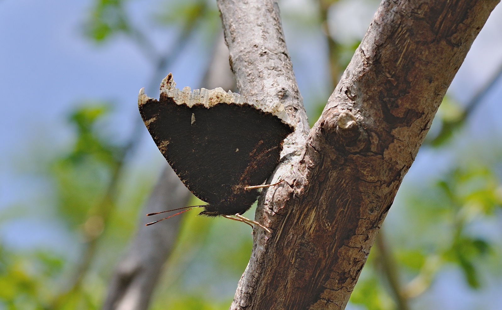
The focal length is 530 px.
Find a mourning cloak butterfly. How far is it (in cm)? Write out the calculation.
Pixel: (216, 142)
Opposite edges: (141, 89), (266, 178)
Size in the image = sqrt((266 - 141)**2 + (178 - 89)**2) = 153 px
Real size ~ 4.1 cm
Depth = focal length * real size / size in the image = 530 * 4.1 / 153 = 14.2 cm
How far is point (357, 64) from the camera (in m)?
0.113
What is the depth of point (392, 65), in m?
0.109
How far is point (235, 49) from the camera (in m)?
0.162
